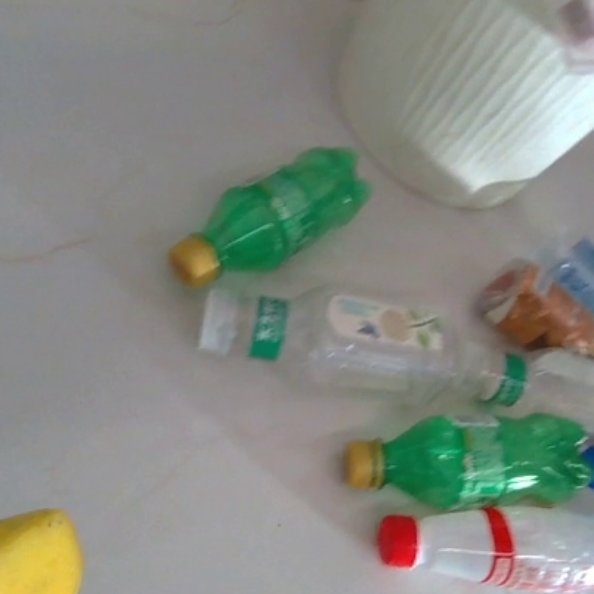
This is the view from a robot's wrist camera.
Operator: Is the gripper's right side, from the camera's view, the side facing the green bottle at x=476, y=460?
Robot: Yes
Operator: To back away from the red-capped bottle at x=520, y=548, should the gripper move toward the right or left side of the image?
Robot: Left
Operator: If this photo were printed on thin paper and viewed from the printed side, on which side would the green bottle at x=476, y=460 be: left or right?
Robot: Right
